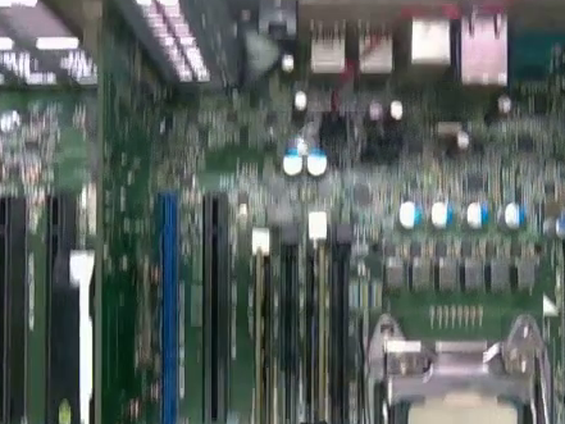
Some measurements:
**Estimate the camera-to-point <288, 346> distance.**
7.7 inches

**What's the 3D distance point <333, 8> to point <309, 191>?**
2.7 inches

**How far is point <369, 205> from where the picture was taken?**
8.0 inches

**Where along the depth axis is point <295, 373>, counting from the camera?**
7.7 inches

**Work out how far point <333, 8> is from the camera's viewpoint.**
7.2 inches

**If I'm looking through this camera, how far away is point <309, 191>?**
8.1 inches

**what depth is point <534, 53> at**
8.0 inches

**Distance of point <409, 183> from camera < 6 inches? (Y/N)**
N

